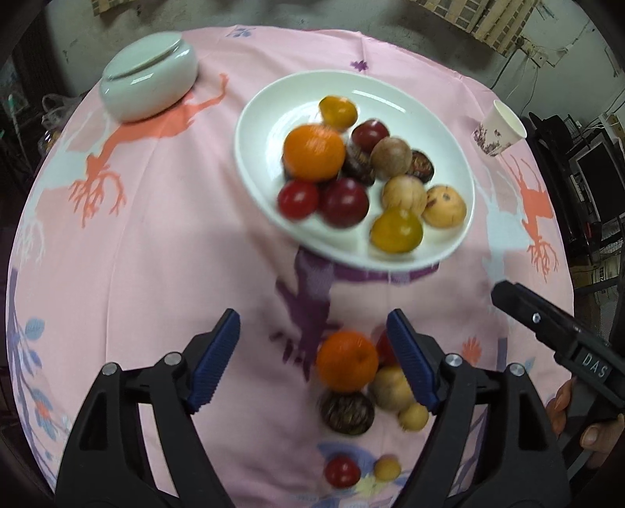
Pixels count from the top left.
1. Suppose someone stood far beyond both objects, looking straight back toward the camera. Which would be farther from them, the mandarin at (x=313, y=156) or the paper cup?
the mandarin
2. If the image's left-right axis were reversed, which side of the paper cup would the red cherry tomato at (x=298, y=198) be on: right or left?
right
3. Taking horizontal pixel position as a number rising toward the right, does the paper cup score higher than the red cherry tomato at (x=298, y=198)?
yes
